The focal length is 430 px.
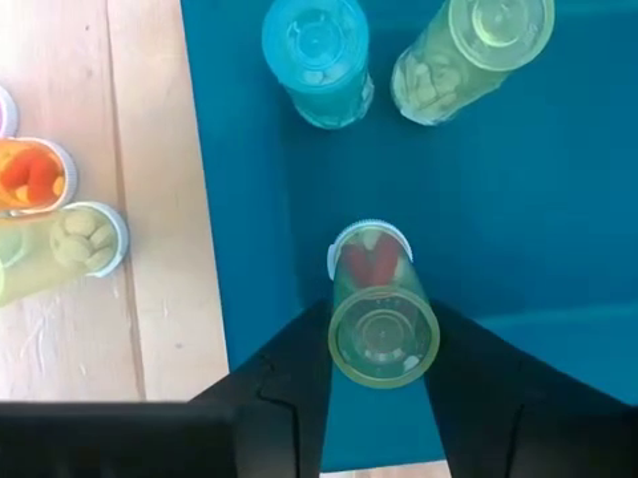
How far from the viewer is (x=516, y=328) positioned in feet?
0.526

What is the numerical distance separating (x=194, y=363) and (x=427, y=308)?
0.110 meters

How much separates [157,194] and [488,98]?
0.404 ft

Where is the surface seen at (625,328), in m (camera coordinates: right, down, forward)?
(0.116, 0.034, 0.158)

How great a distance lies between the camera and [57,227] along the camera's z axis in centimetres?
13.9

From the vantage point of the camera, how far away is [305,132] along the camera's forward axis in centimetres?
15.3

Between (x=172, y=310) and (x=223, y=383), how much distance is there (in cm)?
10.7

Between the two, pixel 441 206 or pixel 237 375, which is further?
pixel 441 206

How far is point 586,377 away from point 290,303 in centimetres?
11.7

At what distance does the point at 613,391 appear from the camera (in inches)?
6.31

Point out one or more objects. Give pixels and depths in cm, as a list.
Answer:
- yellow-green pill bottle (382,308): 9.2 cm
- pale green bottle (467,48): 8.9 cm
- blue bottle (317,49): 8.9 cm

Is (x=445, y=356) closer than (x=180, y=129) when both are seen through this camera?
Yes

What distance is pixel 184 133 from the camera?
0.511ft

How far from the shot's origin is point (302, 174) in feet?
0.510

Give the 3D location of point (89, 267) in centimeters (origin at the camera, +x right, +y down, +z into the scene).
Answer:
(-7.8, 1.0, 15.0)

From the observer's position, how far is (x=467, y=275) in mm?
159

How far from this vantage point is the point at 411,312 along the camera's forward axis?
3.62 inches
